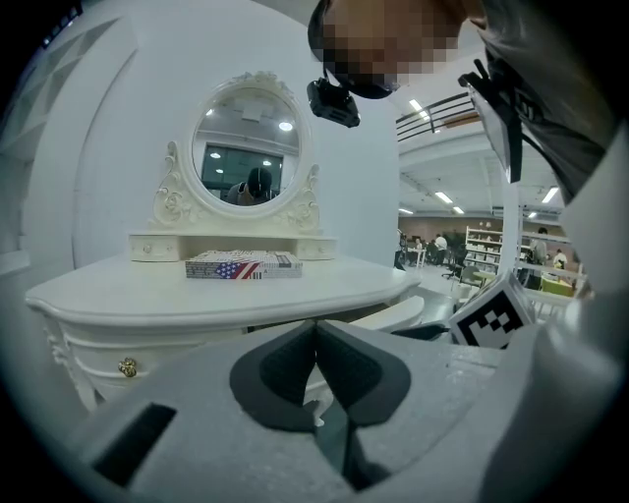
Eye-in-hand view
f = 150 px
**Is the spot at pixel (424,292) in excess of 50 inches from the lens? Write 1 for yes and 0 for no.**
1

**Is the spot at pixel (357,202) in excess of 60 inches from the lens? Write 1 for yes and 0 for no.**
0

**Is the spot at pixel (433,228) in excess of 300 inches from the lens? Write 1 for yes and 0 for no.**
0

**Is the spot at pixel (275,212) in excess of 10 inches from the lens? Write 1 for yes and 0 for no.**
1

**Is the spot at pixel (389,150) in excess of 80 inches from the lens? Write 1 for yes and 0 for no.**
0

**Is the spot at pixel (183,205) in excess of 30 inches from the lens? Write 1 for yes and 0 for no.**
0

